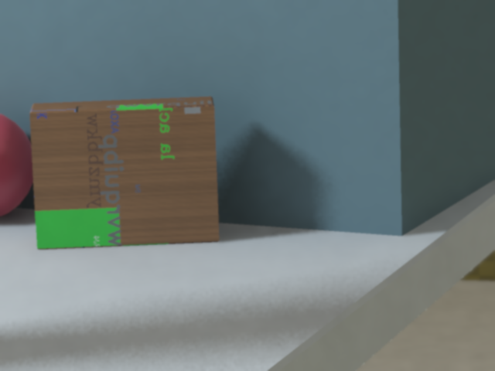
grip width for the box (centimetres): 8.7
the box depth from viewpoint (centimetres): 96.7
